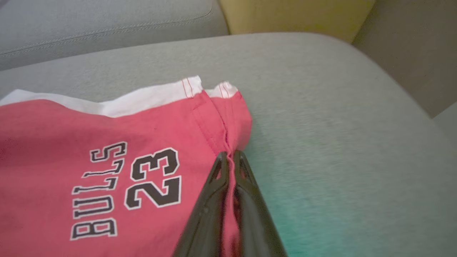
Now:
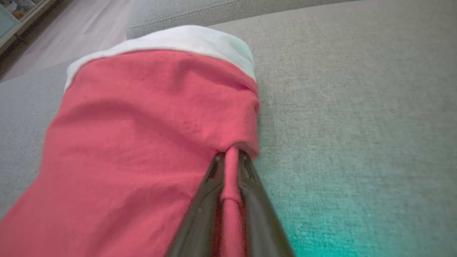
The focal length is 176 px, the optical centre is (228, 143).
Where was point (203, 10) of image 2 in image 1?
[52, 44]
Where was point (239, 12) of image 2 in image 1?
[90, 47]
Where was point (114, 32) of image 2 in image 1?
out of view
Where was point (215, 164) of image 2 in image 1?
on the gripper
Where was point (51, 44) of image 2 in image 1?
out of view
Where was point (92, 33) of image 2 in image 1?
out of view
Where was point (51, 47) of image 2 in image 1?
out of view
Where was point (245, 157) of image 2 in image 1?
on the gripper
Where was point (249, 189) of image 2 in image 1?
on the gripper
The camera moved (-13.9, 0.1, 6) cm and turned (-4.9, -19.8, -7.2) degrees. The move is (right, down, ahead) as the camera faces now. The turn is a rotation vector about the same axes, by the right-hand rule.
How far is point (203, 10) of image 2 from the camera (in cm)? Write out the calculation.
Match in image 1: (52, 44)
Lens distortion: too large to triangulate
Depth by eye ≈ 33.7 cm
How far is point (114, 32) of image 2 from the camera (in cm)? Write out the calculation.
Match in image 1: out of view, so can't triangulate
Depth by eye ≈ 125.7 cm
